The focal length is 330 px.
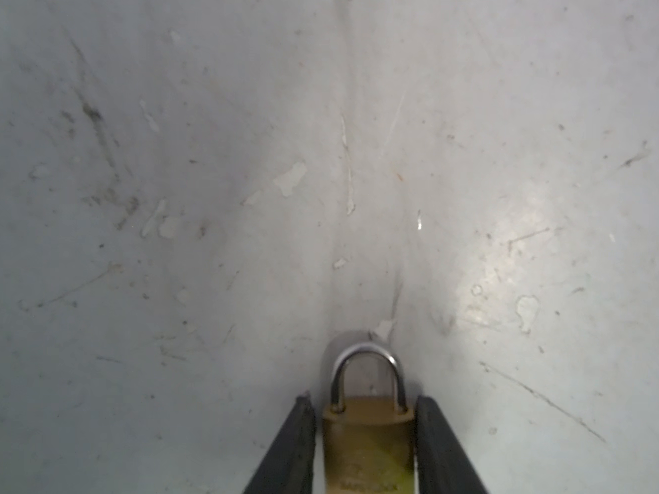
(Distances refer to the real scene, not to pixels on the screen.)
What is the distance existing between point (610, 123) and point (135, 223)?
128 mm

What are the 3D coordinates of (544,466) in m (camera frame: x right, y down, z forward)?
(0.064, 0.061, 0.096)

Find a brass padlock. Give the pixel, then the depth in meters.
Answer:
(369, 454), 0.089 meters

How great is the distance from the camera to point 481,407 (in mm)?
95

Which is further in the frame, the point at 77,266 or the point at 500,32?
the point at 77,266

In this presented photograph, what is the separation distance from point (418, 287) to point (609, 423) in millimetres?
67

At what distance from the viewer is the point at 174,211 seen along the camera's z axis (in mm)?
97

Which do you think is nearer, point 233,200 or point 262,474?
point 262,474

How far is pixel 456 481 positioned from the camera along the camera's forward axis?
2.57 inches

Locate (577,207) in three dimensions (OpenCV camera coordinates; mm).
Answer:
(66, -10, 81)

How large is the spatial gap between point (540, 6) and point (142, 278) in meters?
0.124

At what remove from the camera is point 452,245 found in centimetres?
8.8

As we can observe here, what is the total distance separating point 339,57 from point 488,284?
69mm

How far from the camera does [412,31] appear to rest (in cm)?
8.0

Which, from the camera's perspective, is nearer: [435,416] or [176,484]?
[435,416]

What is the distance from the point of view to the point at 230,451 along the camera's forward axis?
0.108m

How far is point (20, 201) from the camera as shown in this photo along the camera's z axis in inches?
4.01

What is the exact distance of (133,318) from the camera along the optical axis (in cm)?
10.4
